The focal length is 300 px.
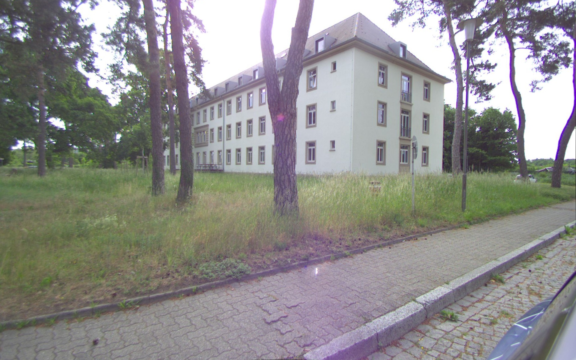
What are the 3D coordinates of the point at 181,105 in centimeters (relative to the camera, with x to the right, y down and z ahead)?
(-316, -208, 912)

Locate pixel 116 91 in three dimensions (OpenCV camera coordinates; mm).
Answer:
(-2971, -1446, 5283)

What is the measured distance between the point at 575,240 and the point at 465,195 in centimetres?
248

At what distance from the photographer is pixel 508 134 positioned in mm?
66877

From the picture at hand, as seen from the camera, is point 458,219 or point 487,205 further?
point 487,205

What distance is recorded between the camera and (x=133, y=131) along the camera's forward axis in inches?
812

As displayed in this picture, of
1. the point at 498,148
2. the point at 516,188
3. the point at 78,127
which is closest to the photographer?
the point at 516,188

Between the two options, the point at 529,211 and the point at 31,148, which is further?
the point at 31,148

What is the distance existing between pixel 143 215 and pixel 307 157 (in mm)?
23493

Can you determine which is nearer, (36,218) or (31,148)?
(36,218)

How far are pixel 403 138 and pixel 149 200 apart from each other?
27247mm

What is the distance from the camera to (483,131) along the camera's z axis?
2865 inches

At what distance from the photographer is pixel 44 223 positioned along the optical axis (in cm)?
631

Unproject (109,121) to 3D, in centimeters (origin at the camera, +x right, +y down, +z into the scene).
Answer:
(-2339, -706, 3989)

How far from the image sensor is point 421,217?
7279 millimetres

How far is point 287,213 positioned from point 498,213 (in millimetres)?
7674

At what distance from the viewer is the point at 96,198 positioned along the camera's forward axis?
11.3 m

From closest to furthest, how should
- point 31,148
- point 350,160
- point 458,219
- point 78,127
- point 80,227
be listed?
point 80,227, point 458,219, point 350,160, point 31,148, point 78,127

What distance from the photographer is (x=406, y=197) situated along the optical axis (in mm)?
7525

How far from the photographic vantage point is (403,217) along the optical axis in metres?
6.98

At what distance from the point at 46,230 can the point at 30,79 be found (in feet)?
8.88

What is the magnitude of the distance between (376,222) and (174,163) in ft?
204

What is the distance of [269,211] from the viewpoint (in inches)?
238
